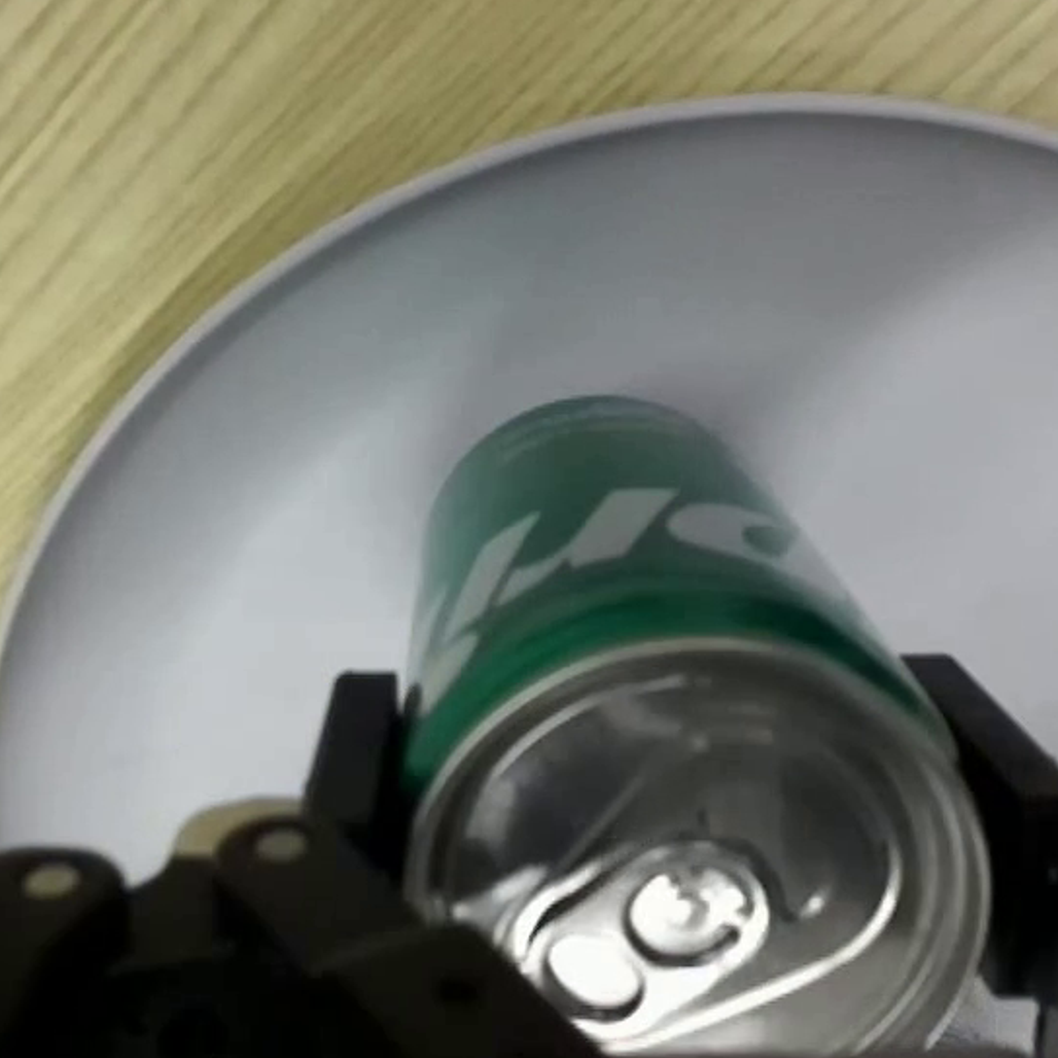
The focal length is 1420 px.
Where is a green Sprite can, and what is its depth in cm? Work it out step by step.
Location: (691, 821)
Edges: (413, 725), (942, 725)
Span in the image = 942 − 413 = 529 px
True span ≈ 5.0 cm
Depth = focal length × true span / span in the image = 1420 × 5.0 / 529 = 13.4 cm
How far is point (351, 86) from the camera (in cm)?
21.6
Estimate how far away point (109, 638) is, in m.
0.24
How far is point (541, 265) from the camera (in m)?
0.22
